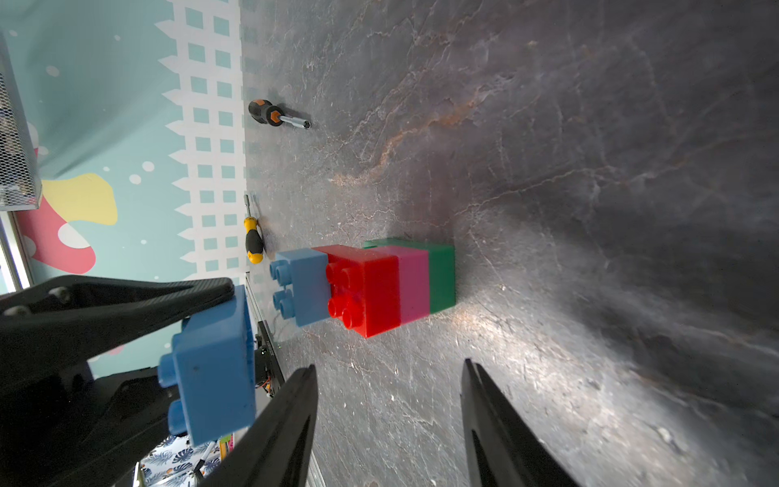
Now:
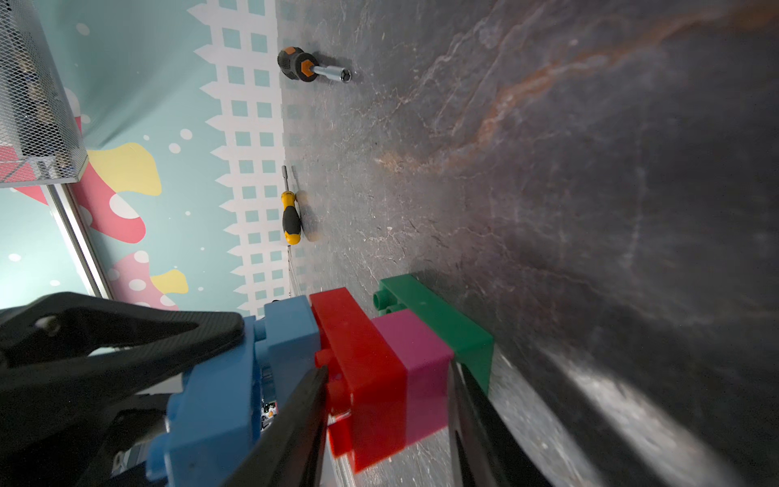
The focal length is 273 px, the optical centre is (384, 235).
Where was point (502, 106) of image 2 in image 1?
[388, 147]
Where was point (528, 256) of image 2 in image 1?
[403, 216]
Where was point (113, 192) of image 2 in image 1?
[64, 222]
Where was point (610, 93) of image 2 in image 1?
[419, 142]
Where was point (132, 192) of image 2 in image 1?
[84, 222]
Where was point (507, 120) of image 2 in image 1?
[390, 153]
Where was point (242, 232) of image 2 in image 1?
[199, 259]
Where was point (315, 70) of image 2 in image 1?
[282, 118]
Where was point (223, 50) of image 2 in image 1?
[190, 94]
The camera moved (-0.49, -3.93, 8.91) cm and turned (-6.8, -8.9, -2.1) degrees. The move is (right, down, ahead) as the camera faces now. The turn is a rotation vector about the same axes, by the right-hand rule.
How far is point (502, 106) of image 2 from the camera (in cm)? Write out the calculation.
Same point in image 1: (388, 147)
Lens distortion: small, but non-square pixels can throw off triangulation
Depth by eye ≈ 9.2 cm
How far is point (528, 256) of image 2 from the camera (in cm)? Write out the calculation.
Same point in image 1: (403, 216)
Lens distortion: small
Corrected for the turn = (403, 216) rotated by (6.8, 8.9, 2.1) degrees = (448, 184)
Parallax in x = 448 - 528 = -80 px
Pixels from centre = 448 - 384 = 64 px
Depth = (focal length * move right - pixels from centre * move ahead) / parallax = (273 * (-0.49) - 64 * 8.91) / (-80) = (-133.77 - 570.24) / (-80) = -704.01 / (-80) = 8.8 cm
